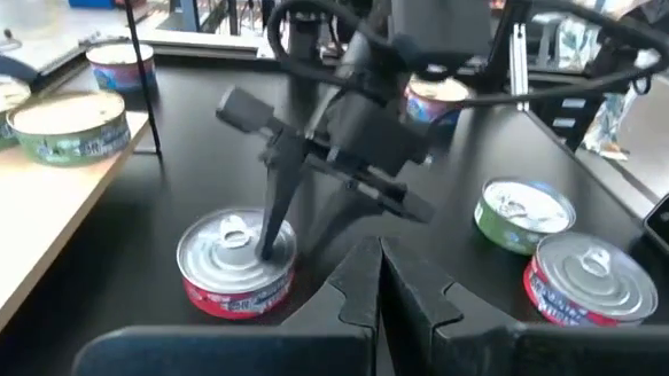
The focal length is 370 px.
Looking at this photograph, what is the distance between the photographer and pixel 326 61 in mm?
713

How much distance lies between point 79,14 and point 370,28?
4.673m

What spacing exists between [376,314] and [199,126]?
49.0 centimetres

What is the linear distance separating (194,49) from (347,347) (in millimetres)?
771

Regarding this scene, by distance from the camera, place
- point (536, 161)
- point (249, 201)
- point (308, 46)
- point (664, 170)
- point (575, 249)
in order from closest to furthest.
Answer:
point (575, 249) < point (249, 201) < point (536, 161) < point (308, 46) < point (664, 170)

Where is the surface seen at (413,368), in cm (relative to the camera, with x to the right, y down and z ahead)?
(1.5, 3.5, 7.1)

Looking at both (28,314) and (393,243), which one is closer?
(393,243)

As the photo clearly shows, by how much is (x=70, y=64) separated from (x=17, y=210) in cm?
43.4

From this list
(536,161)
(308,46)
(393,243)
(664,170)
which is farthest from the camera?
(664,170)

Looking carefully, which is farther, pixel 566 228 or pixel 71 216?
pixel 566 228

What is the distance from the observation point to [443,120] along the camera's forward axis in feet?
1.839

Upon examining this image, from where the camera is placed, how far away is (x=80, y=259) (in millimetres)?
309

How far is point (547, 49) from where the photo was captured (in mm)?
2622

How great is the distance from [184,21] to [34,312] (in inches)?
69.57

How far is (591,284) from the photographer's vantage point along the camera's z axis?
291 millimetres

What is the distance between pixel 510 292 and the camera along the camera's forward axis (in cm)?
31.5

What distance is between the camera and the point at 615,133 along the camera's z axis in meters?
2.682

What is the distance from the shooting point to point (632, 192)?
2.302 m

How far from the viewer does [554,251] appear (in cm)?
31.9

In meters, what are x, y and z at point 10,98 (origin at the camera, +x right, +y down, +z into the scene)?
(-0.309, -0.086, 0.364)

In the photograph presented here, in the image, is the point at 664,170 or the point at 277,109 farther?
the point at 664,170

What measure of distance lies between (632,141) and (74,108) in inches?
137.46

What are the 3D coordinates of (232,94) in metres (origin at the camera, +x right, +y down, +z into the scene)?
(-0.067, -0.062, 0.249)
